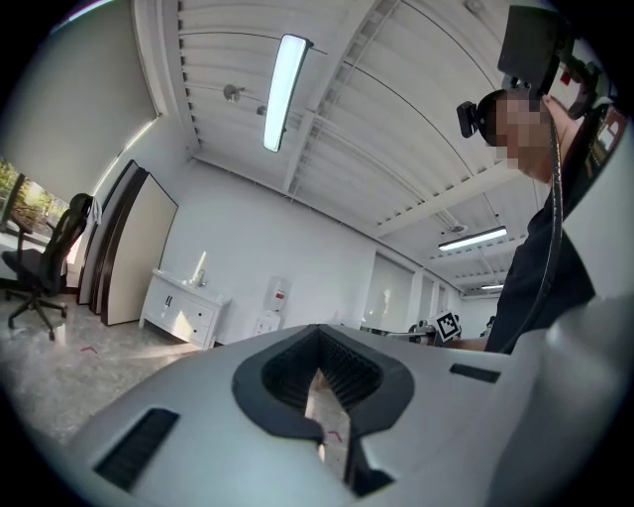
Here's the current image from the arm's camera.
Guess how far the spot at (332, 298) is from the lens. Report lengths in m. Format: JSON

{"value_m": 2.62}

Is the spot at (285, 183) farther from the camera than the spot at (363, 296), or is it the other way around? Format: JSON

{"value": "spot at (363, 296)"}

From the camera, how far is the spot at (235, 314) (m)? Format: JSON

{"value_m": 2.02}

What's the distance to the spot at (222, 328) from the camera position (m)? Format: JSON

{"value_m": 1.90}

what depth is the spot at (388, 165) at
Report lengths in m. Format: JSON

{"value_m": 1.65}

